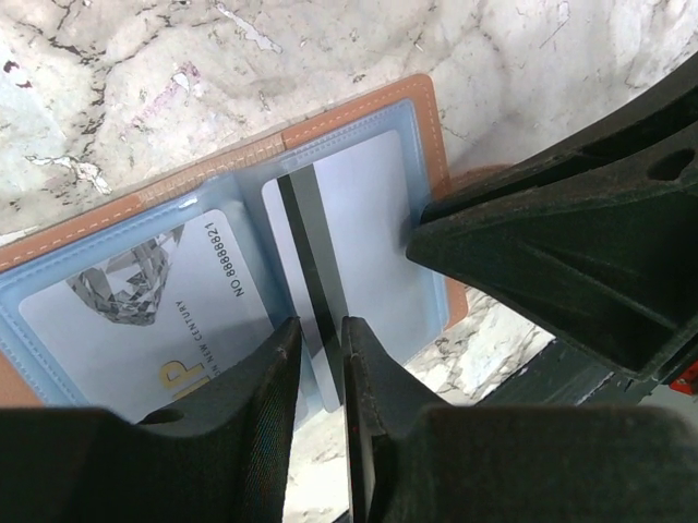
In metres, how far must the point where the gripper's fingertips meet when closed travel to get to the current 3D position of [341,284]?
0.02

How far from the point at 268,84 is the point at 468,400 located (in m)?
0.18

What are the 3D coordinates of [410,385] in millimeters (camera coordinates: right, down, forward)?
(12, 23, 89)

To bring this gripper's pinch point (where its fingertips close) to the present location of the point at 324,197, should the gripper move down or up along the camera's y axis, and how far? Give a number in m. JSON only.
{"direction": "up", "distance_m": 0.040}

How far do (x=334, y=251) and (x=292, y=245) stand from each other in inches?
0.63

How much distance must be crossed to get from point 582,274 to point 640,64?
15.0 cm

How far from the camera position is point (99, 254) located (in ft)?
0.40

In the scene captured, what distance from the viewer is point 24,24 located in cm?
10.1

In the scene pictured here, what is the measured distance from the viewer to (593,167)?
5.22 inches

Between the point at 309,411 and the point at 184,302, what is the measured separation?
6.3cm

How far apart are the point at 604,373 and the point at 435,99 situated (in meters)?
0.24

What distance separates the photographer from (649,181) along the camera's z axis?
0.10 m

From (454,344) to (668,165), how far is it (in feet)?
0.42

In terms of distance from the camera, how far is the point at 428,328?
19.8 cm

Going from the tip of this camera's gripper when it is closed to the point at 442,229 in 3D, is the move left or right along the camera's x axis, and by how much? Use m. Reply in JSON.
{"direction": "right", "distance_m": 0.038}

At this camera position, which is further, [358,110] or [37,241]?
[358,110]

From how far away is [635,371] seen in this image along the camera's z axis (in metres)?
0.14

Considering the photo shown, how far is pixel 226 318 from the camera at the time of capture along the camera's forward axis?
14.2 centimetres

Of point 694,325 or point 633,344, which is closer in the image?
point 694,325

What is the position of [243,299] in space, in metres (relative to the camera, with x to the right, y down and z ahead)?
(-0.032, 0.011, 0.143)

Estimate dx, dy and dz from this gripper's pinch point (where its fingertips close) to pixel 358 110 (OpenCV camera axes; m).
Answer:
(0.011, -0.068, 0.002)

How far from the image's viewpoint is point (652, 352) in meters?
0.13

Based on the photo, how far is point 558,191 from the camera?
0.12 m

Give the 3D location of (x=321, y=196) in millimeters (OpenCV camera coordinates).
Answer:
(-9, -20, 148)

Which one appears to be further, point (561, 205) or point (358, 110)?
point (358, 110)

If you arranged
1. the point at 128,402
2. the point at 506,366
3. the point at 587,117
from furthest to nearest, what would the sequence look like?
the point at 506,366 > the point at 587,117 > the point at 128,402

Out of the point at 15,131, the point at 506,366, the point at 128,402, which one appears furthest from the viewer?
the point at 506,366
